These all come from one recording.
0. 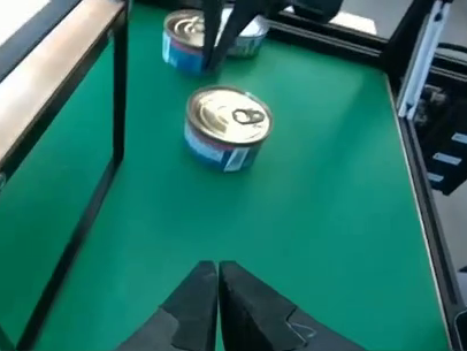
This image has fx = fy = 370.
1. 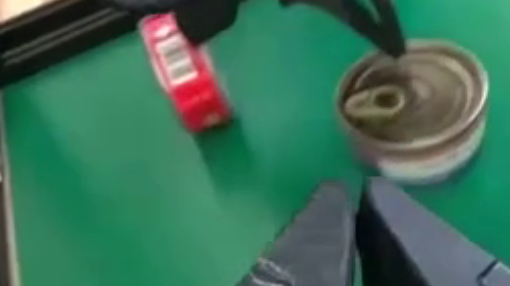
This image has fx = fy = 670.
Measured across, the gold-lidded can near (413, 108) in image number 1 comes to 0.088 m.
